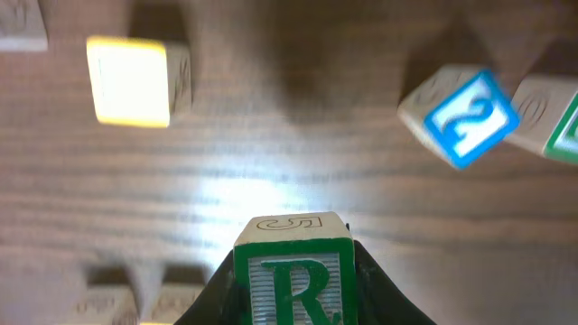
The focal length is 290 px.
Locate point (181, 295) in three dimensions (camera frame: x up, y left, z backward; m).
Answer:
(-0.083, 0.064, -0.178)

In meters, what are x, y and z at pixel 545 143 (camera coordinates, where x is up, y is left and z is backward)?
(0.007, -0.106, -0.119)

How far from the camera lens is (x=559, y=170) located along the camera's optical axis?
0.508ft

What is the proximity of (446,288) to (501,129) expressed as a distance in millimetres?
117

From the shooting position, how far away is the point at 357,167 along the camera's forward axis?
155mm

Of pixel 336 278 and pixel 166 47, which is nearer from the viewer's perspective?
pixel 336 278

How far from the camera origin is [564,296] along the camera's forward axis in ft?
0.607

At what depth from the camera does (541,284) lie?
182mm

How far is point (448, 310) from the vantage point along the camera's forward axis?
0.190 metres

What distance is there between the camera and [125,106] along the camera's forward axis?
0.114m

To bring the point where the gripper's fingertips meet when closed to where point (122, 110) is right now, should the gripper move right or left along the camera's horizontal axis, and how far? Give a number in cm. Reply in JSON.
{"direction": "left", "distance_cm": 6.5}

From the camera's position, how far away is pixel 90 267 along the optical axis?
0.181 m

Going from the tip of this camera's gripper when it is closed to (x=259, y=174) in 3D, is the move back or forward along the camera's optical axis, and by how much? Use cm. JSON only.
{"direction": "forward", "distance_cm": 6.3}

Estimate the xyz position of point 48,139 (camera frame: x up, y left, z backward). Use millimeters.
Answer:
(11, 124, -152)

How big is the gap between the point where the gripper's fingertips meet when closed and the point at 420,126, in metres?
0.077

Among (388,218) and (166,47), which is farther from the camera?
(388,218)

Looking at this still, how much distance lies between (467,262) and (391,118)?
0.345ft

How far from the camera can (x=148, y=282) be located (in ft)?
0.606

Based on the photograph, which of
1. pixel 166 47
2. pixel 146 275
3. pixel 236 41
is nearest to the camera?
pixel 166 47

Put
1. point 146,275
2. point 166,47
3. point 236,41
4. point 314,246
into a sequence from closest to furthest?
point 314,246, point 166,47, point 236,41, point 146,275

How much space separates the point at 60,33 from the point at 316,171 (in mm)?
138

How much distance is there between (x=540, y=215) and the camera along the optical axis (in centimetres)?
16.5

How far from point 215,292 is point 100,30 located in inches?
5.17

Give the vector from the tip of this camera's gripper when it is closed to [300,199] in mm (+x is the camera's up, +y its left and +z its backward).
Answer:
(13, -8, -68)

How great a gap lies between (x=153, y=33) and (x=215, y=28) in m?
0.028

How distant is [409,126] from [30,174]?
204 mm

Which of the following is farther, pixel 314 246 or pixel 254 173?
pixel 254 173
